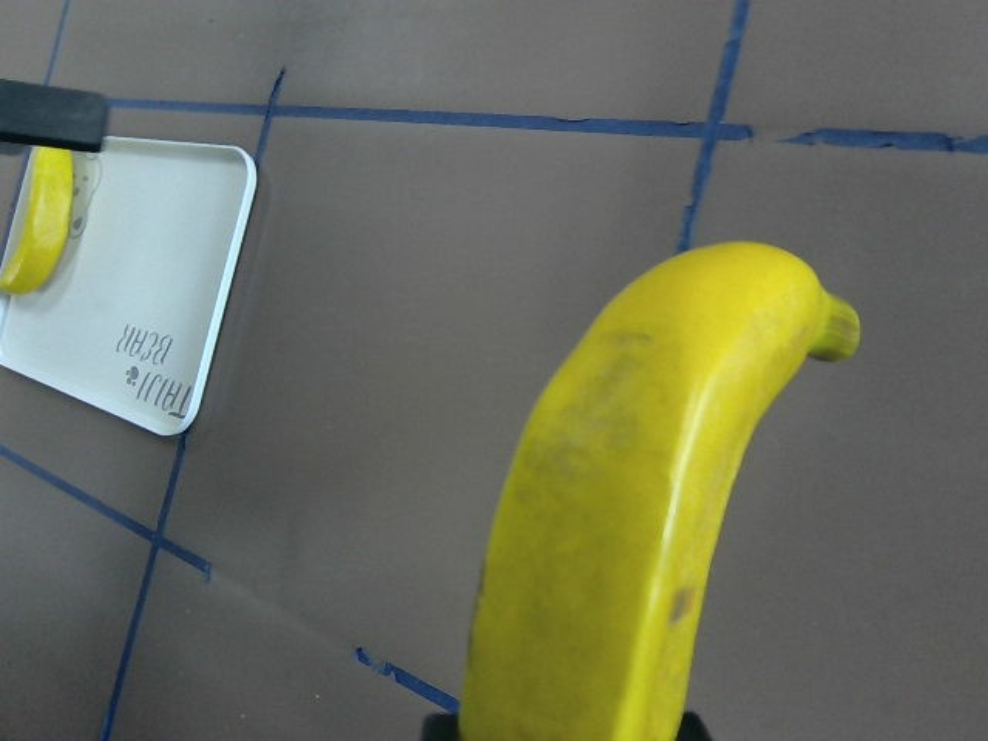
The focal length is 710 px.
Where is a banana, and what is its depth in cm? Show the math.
Position in the image: (639, 428)
Edges: (519, 446), (715, 538)
Apparent size = sqrt((715 - 519)^2 + (538 - 446)^2) = 217 px
Actual size ≈ 3.6 cm
Depth = focal length * actual size / apparent size = 710 * 3.6 / 217 = 11.8 cm
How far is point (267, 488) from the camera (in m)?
0.581
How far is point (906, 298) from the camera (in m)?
0.374
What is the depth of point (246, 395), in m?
0.607
